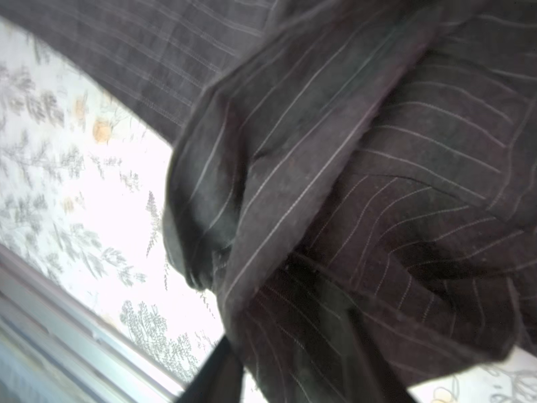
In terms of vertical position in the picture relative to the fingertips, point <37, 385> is further down.
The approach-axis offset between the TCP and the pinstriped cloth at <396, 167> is 4 cm.
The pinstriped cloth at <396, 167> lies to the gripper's right.
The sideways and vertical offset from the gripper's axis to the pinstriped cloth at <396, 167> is 5 cm right and 5 cm up.
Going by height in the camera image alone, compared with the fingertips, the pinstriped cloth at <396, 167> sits higher.
